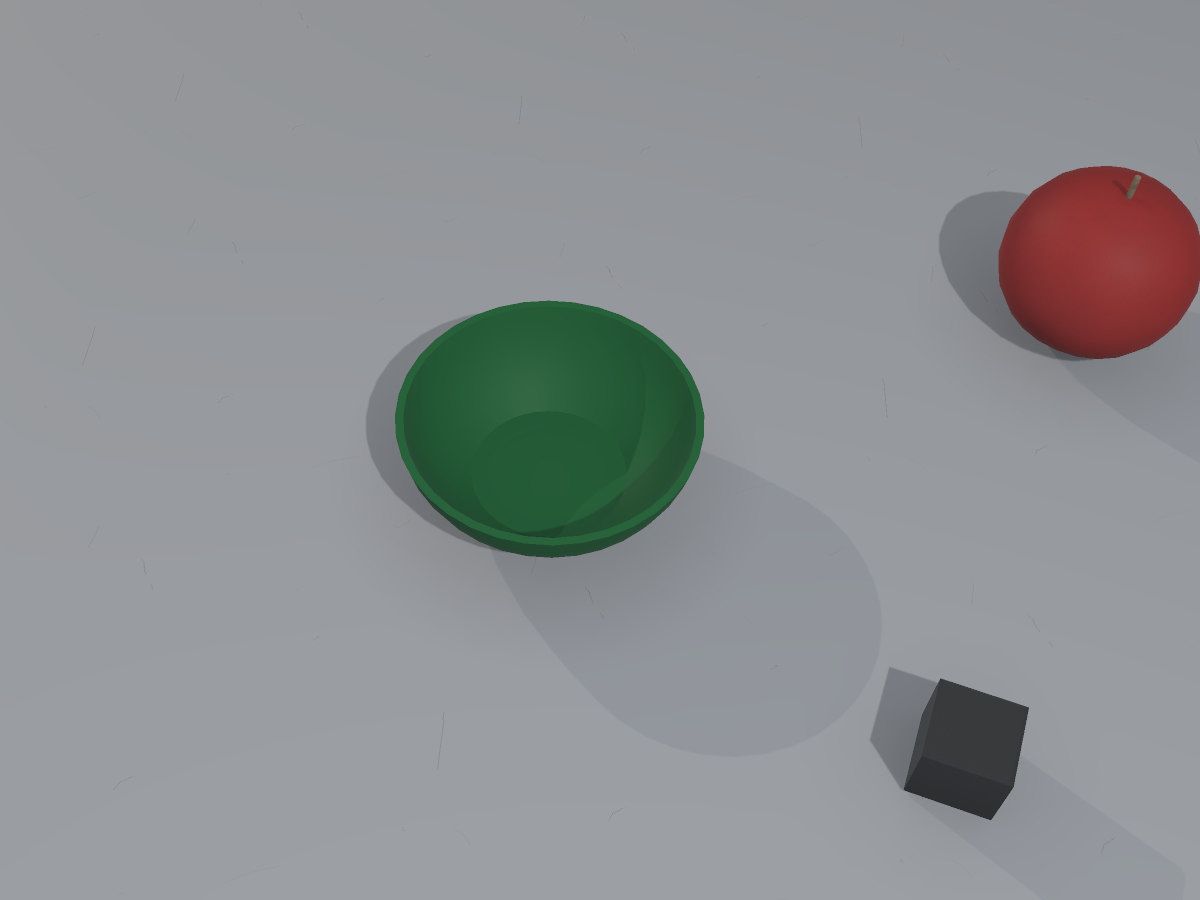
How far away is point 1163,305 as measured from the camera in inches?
21.34

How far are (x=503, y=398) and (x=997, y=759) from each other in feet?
0.745

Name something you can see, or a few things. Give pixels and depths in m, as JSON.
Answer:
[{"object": "bowl", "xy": [549, 427], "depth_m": 0.550}]

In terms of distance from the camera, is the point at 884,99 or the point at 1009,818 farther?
the point at 884,99

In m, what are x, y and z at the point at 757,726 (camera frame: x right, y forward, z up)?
(0.054, 0.482, -0.095)

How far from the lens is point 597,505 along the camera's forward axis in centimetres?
52.9

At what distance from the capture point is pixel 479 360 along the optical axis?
544mm

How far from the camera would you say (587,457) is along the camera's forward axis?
54.2 cm

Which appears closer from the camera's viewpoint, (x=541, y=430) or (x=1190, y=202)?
(x=541, y=430)

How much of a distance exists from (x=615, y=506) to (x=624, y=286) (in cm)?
11.7

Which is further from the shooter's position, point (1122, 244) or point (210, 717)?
point (1122, 244)

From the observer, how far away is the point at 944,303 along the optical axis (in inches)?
23.79

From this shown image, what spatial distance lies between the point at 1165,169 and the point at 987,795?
13.77 inches

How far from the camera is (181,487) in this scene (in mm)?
531

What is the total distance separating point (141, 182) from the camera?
62.8 cm

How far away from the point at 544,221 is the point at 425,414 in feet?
0.451

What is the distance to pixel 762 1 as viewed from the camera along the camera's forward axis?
0.726m

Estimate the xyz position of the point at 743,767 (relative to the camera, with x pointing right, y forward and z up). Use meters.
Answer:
(0.048, 0.473, -0.106)
